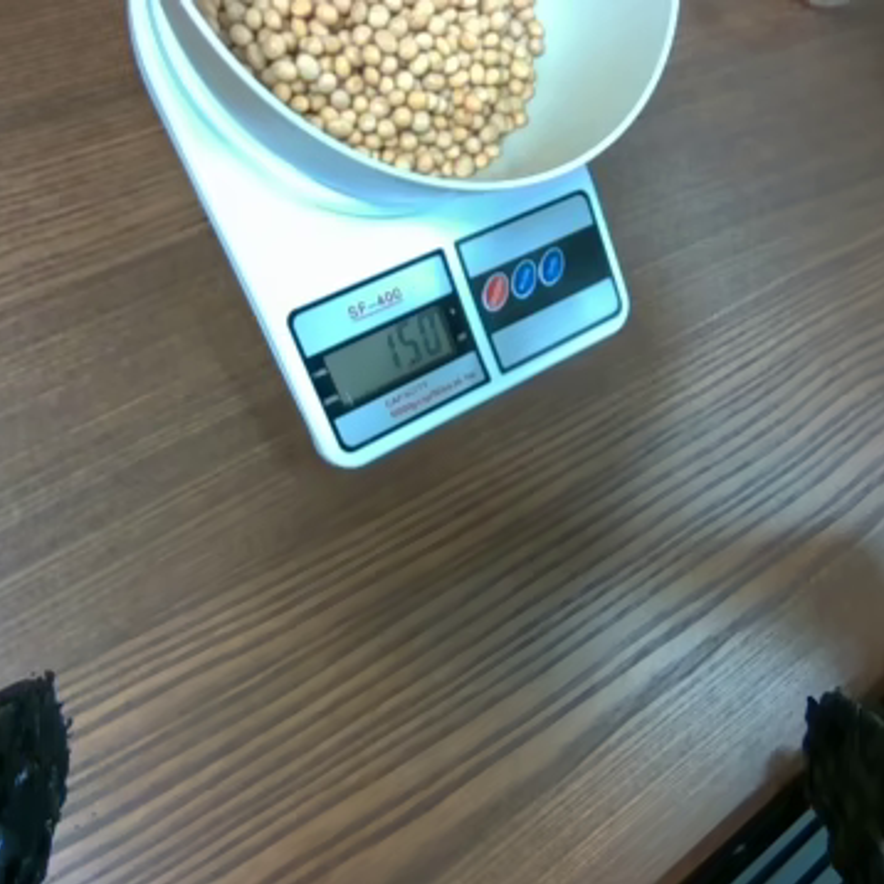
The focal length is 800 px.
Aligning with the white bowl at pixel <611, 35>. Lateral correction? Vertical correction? Right: 5.2 cm, up: 7.8 cm.
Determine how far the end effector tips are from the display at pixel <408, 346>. Around 21.9 cm.
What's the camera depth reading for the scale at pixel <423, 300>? Around 30.3 cm.
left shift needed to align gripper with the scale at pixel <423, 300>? Yes.
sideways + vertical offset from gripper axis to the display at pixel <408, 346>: Left: 1.8 cm, down: 2.7 cm.
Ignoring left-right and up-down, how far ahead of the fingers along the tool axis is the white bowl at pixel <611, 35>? Around 23.5 cm.
